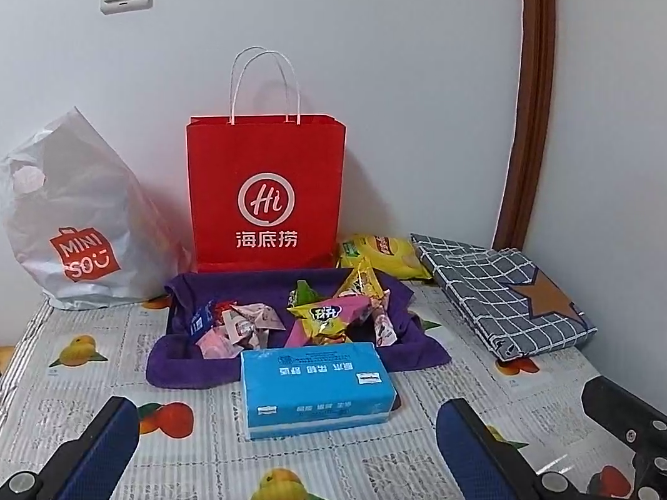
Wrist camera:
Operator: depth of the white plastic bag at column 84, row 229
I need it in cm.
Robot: Roughly 47.8cm.
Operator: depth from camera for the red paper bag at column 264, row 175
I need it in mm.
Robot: Roughly 541mm.
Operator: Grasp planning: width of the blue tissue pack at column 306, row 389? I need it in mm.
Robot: Roughly 92mm.
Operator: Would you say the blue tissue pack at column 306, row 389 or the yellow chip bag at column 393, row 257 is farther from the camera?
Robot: The yellow chip bag.
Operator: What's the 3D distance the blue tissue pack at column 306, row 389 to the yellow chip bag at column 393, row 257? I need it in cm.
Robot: Roughly 38.6cm.
